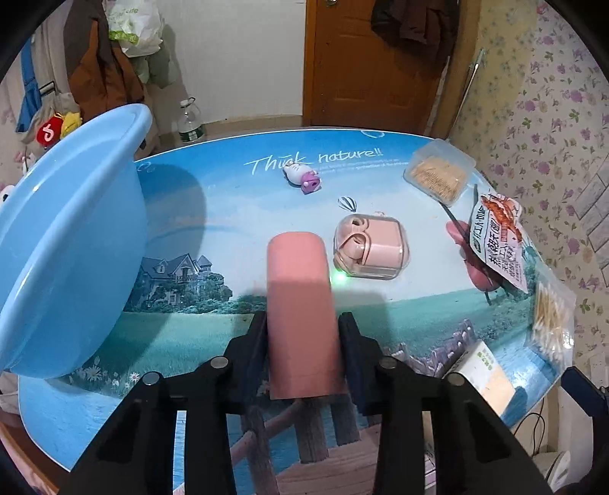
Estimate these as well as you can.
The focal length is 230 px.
Q1. In a horizontally flipped copy of this photo, which side would the pink cylinder @ (305, 363) be on compared with the snack packet @ (495, 232), left or right?
A1. right

Q2. If the snack packet @ (495, 232) gets picked up only if it is not farther from the camera than the pink cylinder @ (305, 363), does the snack packet @ (495, 232) get picked up?
A2. no

Q3. If the image centre were the origin and the x-axis pointed left, would the snack packet @ (495, 232)'s x value be negative or positive?
A3. negative

Q4. If the true camera distance of the pink cylinder @ (305, 363) were mistakenly recorded as the distance of the snack packet @ (495, 232), would the recorded value for the snack packet @ (495, 232) be too low or too high?
A4. too low

